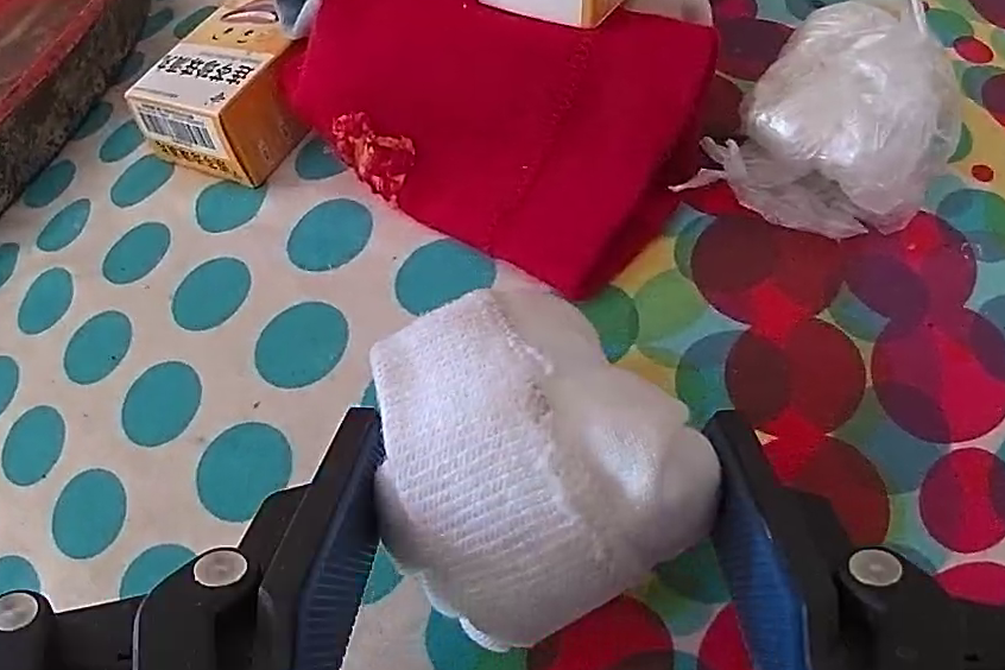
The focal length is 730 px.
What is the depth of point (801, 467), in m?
0.13
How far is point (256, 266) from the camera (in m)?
0.19
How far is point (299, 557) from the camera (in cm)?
7.6
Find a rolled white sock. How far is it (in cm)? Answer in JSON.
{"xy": [541, 462], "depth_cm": 8.9}
